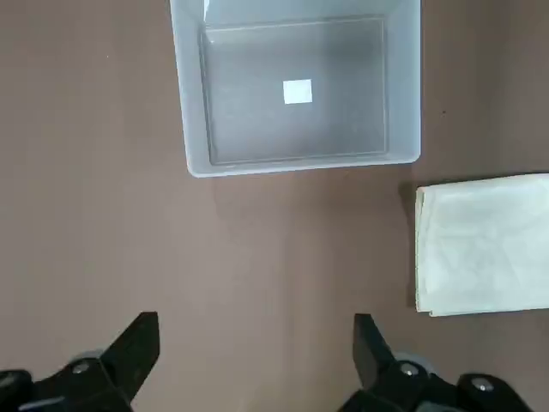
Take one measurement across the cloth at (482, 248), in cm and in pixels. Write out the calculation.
Physical size ≈ 23.7 cm
Endpoints: (481, 180), (483, 312)
Size in pixels = √((483 - 481)² + (312 - 180)²) = 132 px
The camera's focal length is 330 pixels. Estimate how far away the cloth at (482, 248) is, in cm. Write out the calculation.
Depth = focal length · physical size / size in pixels = 330 · 23.7 / 132 = 59.2 cm
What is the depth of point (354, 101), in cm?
54.6
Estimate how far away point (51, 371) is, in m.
0.62
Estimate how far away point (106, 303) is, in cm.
59.9
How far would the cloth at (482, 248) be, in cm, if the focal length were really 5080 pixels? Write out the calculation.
Depth = focal length · physical size / size in pixels = 5080 · 23.7 / 132 = 912.1 cm
